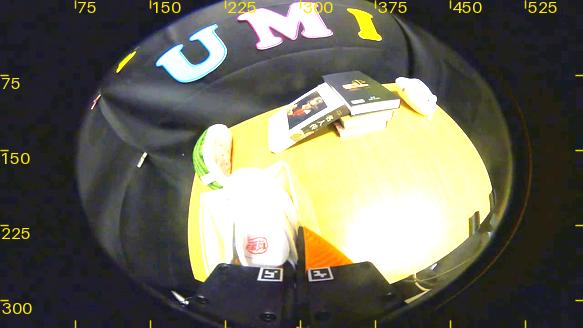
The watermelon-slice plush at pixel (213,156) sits 44 cm from the camera.
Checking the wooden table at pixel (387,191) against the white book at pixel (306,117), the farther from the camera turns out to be the white book.
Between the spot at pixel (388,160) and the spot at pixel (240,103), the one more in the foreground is the spot at pixel (388,160).
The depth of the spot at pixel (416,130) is 36 cm.
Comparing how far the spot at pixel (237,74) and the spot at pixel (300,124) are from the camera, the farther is the spot at pixel (237,74).
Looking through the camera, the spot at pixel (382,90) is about 33 cm away.
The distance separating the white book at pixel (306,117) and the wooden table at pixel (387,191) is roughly 31 cm.
